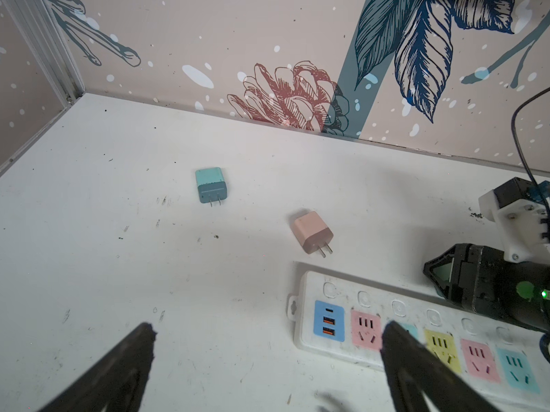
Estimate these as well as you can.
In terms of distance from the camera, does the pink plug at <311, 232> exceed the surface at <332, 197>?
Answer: No
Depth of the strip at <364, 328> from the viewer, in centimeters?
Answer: Approximately 26.2 centimeters
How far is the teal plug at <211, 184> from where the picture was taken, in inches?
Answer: Approximately 13.4 inches
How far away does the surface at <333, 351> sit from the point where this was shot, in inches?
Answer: Approximately 9.6 inches
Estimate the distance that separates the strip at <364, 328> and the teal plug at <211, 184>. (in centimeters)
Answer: Approximately 26.0 centimeters
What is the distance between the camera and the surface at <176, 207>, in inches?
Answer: Approximately 13.4 inches
